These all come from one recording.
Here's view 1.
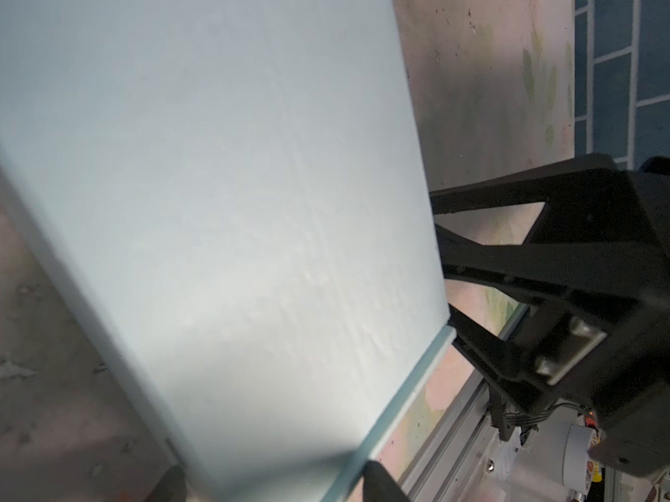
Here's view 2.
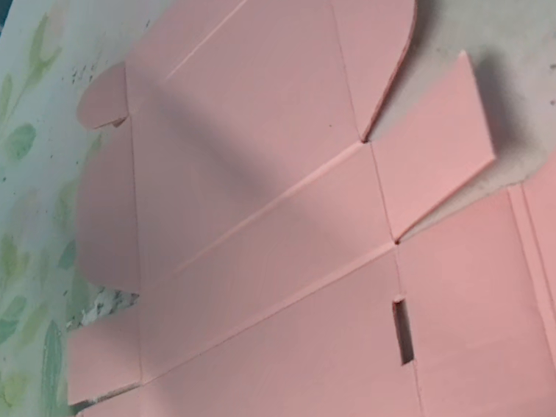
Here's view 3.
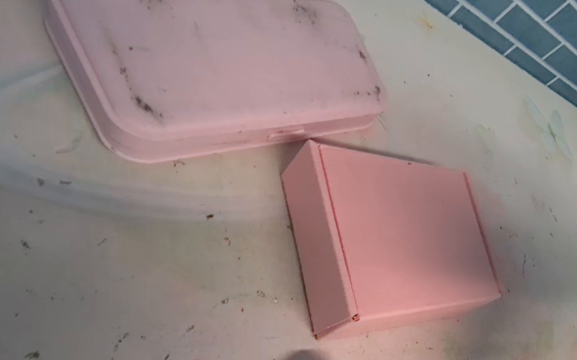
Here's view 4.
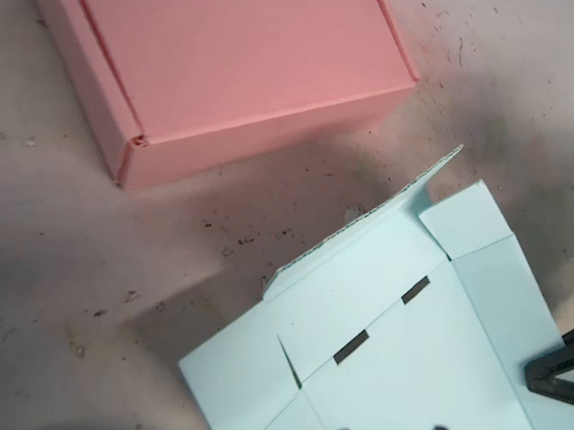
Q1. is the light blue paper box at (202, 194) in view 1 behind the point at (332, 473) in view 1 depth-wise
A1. no

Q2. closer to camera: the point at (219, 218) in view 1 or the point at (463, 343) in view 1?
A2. point at (219, 218) in view 1

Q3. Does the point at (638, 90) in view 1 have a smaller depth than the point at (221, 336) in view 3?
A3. no

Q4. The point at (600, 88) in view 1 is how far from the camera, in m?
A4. 0.557

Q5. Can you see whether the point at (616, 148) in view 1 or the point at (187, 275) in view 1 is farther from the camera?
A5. point at (616, 148) in view 1

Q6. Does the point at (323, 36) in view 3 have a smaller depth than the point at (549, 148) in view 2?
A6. no

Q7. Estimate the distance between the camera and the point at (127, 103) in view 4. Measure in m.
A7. 0.152

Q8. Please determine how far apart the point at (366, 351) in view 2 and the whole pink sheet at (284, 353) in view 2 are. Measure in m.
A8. 0.037

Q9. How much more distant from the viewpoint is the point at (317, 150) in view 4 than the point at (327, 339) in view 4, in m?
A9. 0.035

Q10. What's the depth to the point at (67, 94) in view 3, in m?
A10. 0.255

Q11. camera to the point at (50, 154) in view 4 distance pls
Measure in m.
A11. 0.180

